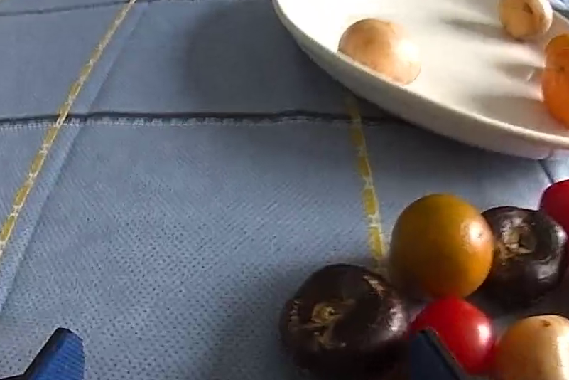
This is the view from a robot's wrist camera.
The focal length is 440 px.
Prompt: Tell which is farther away: the white plate or the dark brown fruit near (347, 321).
(A) the white plate (B) the dark brown fruit
Response: A

Prompt: What is the distance between the dark brown fruit near (347, 321) and the white plate near (477, 90), measured point to point?
(A) 0.05 m (B) 0.19 m (C) 0.10 m
Response: B

Prompt: Looking at the dark brown fruit near (347, 321), how wide is it?
(A) 0.02 m (B) 0.08 m (C) 0.01 m (D) 0.04 m
Response: D

